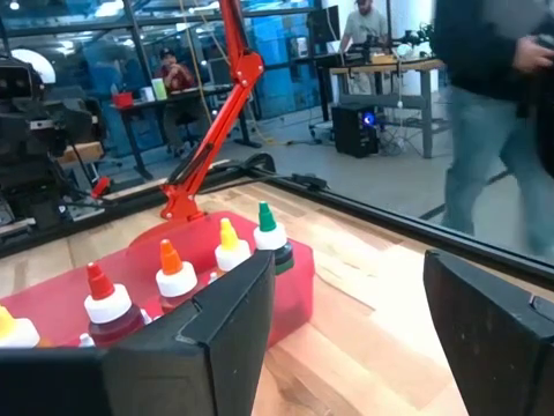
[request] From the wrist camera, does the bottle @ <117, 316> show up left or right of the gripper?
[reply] Left, no doubt.
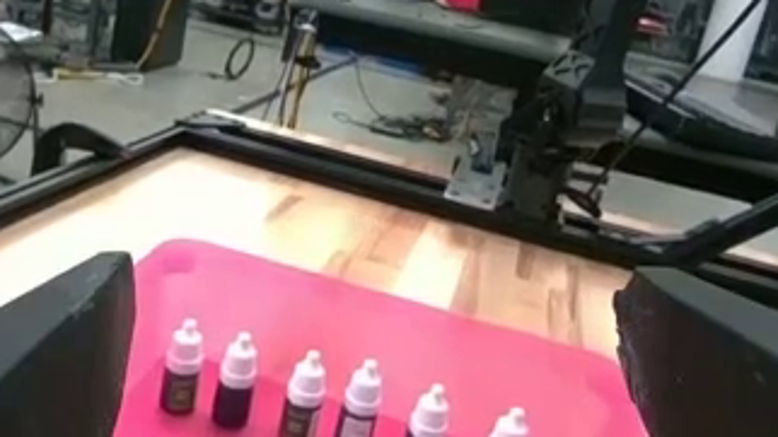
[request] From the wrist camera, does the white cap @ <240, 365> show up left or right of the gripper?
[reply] Left, no doubt.
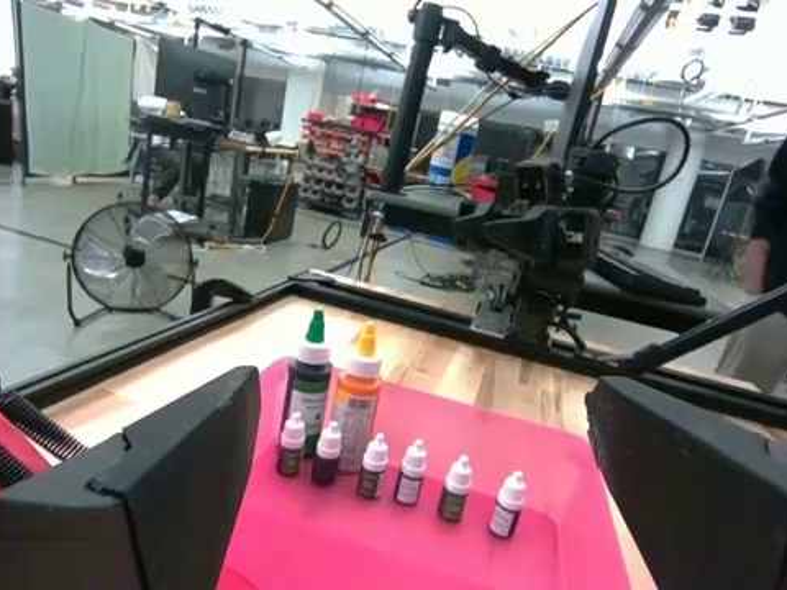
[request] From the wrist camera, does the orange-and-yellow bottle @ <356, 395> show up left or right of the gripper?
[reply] Left, no doubt.
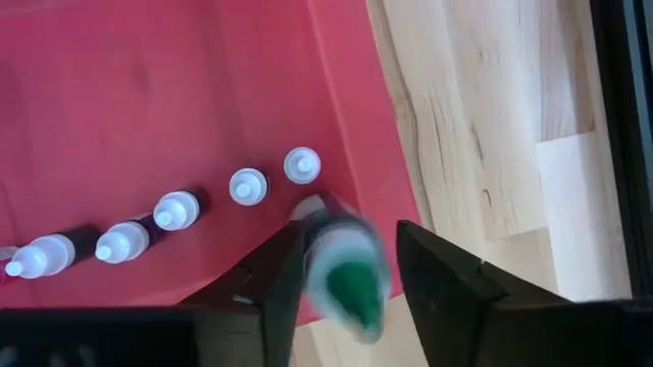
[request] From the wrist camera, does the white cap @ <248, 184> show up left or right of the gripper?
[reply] Left, no doubt.
